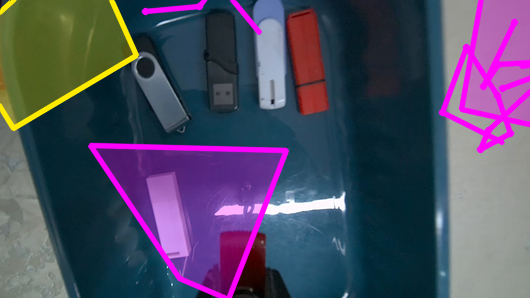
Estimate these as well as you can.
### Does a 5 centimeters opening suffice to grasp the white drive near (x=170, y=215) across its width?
yep

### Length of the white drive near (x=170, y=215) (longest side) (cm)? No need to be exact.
The length of the white drive near (x=170, y=215) is about 6 centimeters.

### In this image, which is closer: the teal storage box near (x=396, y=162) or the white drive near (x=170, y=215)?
Of the teal storage box near (x=396, y=162) and the white drive near (x=170, y=215), the lower depth value goes to the teal storage box.

